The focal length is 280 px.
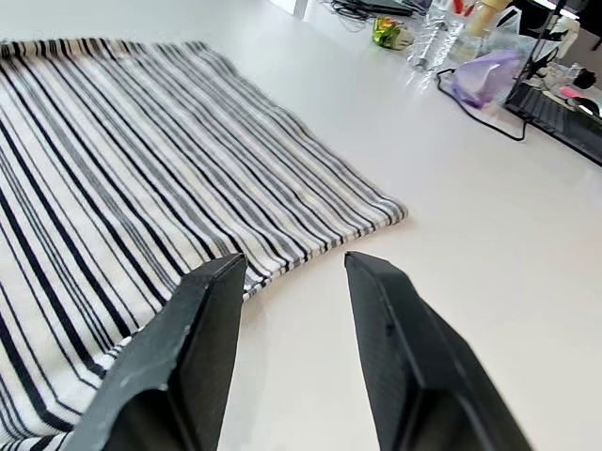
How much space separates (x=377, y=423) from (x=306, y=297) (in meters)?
0.107

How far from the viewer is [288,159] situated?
0.842 ft

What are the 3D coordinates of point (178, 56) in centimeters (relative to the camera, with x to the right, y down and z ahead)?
(-13.4, -20.3, 31.4)

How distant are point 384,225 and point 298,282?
100 millimetres

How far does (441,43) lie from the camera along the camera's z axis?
535mm

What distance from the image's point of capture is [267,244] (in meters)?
0.191

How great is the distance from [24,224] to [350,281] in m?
0.178

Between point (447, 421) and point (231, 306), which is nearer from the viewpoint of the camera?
point (447, 421)

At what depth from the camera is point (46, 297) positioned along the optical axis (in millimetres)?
136

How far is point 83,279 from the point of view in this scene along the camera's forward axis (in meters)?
0.146

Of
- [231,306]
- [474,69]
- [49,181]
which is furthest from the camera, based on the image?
[474,69]

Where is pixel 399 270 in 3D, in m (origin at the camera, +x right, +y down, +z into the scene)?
(0.027, 0.008, 0.077)

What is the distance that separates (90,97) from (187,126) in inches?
3.13

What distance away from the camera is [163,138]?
0.744 feet

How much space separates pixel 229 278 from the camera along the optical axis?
0.268 feet

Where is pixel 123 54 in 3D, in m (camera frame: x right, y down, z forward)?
(-0.177, -0.188, 0.286)

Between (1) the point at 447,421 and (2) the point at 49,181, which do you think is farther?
(2) the point at 49,181

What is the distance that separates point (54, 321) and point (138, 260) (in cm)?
4.5

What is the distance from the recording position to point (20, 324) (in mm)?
126

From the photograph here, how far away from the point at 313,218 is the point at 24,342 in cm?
17.4

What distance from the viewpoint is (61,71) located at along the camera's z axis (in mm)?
245

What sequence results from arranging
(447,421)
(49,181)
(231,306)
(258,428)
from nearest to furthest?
1. (447,421)
2. (231,306)
3. (258,428)
4. (49,181)

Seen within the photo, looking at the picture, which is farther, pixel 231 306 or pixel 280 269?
pixel 280 269
